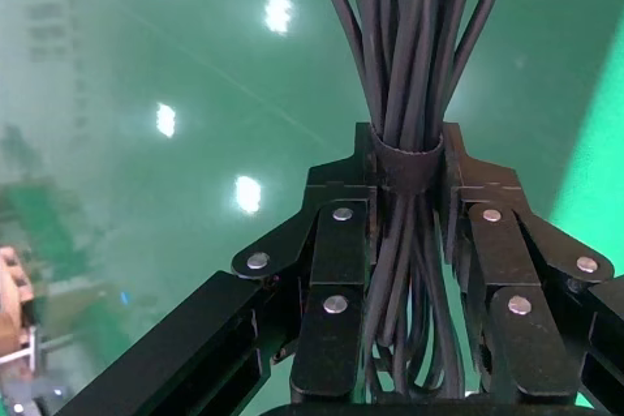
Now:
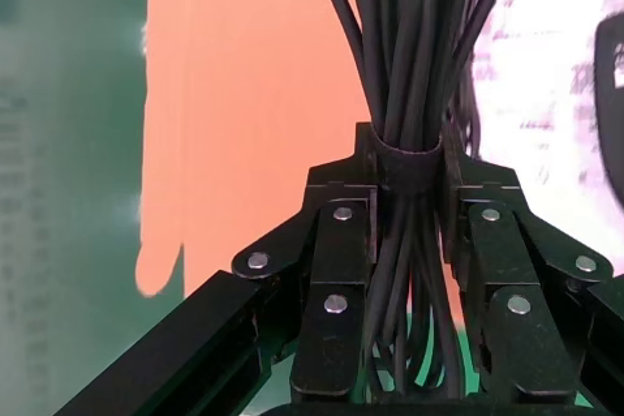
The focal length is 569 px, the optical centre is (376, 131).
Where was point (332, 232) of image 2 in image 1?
on the gripper
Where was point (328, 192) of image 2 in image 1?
on the gripper
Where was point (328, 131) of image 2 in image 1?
out of view
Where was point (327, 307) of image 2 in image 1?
on the gripper
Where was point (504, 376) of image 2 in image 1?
on the gripper
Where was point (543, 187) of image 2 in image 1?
out of view
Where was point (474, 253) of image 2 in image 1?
on the gripper
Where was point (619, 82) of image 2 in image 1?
out of view
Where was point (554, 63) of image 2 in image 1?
out of view
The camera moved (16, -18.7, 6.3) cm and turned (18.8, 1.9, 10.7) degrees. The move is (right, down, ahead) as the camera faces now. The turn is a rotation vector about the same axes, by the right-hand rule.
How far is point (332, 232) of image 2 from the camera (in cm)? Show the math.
In image 1: it moves with the camera, so can't triangulate
Estimated depth ≈ 11.6 cm
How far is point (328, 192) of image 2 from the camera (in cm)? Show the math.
In image 1: it moves with the camera, so can't triangulate
Estimated depth ≈ 13.6 cm
